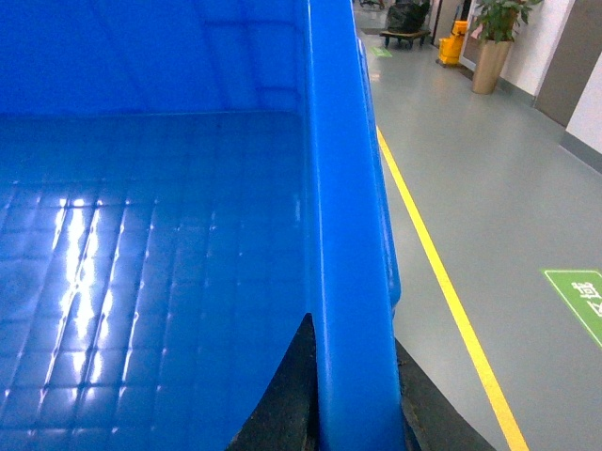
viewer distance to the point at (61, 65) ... 286mm
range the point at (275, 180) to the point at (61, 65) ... 185mm
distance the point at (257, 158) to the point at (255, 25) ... 91mm
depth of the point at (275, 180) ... 279mm
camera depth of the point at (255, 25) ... 261mm
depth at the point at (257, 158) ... 285mm
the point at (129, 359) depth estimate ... 226mm
